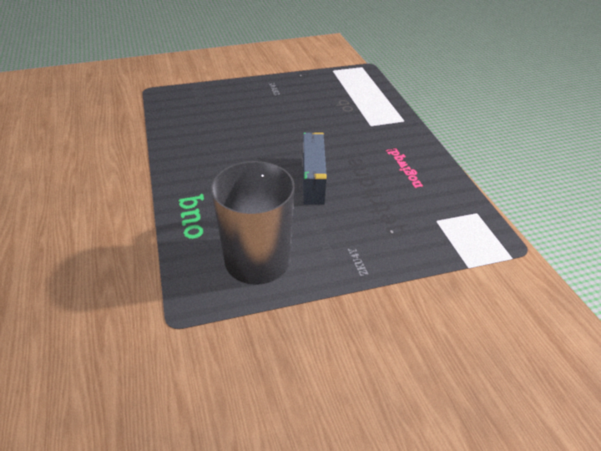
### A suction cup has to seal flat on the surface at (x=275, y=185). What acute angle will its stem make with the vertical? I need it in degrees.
88°.

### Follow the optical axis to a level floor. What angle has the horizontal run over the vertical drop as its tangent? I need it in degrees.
46°.

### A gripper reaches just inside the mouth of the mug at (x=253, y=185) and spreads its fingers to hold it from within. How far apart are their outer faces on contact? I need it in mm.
70mm.

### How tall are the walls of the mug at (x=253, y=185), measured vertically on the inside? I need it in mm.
93mm.

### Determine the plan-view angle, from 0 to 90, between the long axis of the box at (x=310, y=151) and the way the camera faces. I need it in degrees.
2°.

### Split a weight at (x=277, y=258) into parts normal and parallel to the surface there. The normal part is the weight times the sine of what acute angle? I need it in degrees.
2°.

